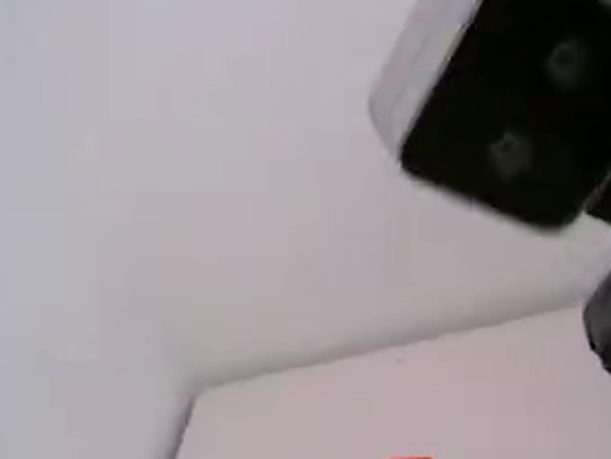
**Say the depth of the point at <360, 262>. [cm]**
The camera is 91.6 cm from the point at <360, 262>.

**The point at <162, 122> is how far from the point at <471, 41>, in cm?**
Looks like 77.4 cm.

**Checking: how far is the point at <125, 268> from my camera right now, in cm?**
Its depth is about 92.3 cm.

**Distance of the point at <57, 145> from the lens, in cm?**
Its depth is about 85.6 cm.

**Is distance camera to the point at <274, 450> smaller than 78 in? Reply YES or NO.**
YES.

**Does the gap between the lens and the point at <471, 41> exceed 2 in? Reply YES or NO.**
YES.

